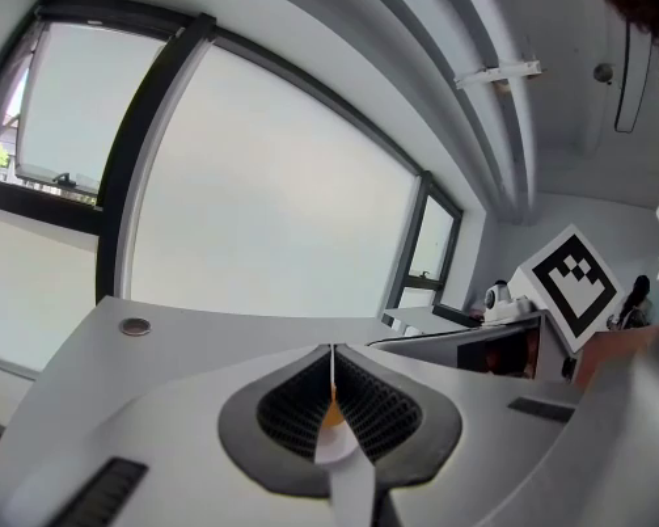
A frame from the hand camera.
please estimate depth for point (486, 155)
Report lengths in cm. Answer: 116.6 cm
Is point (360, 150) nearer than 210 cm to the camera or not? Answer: yes
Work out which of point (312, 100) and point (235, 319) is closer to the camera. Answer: point (235, 319)
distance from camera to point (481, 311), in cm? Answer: 191.8 cm
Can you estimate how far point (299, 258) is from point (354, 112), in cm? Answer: 85.2 cm
